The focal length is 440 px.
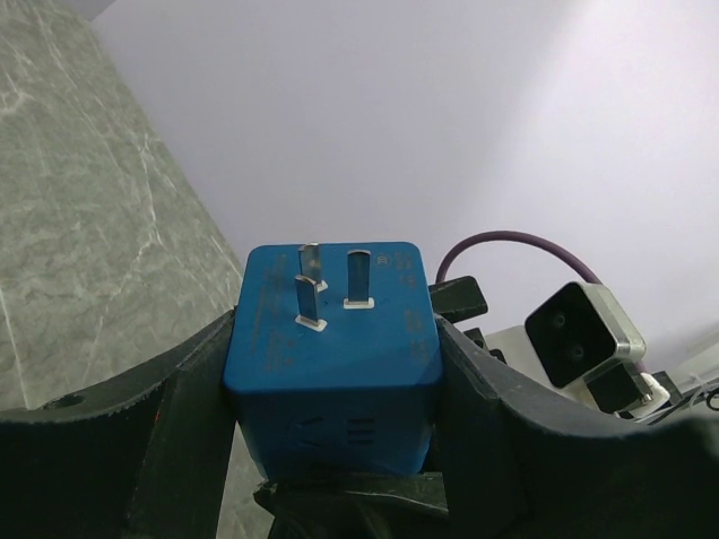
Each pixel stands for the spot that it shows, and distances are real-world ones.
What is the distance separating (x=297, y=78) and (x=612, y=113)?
19.29 inches

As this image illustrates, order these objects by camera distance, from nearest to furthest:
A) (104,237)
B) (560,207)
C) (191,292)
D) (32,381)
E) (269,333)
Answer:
(269,333)
(32,381)
(104,237)
(191,292)
(560,207)

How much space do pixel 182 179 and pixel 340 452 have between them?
0.651m

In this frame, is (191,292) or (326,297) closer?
(326,297)

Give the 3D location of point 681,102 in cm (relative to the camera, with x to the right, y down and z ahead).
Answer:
(49.1, -25.6, 67.2)

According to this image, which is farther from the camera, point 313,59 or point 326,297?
point 313,59

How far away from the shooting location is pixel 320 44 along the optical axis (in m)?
0.680

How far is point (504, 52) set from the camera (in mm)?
667

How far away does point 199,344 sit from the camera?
112 millimetres

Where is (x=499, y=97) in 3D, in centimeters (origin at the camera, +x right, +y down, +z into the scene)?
(21.5, -26.5, 68.1)

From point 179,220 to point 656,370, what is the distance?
814mm

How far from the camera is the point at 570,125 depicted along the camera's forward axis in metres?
0.685

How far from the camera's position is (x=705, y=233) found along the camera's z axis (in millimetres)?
708

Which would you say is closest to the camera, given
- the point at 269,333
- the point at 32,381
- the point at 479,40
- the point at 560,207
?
the point at 269,333

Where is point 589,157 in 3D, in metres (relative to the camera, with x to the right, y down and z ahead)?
(0.362, -0.176, 0.694)

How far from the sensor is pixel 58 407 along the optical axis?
73mm

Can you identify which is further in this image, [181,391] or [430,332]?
[430,332]

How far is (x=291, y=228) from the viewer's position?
2.404 ft

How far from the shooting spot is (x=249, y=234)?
739 millimetres

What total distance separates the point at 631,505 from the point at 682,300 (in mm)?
853

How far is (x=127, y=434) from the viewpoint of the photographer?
7.1 centimetres

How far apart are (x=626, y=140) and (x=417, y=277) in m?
0.705

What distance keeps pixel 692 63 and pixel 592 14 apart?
168 millimetres
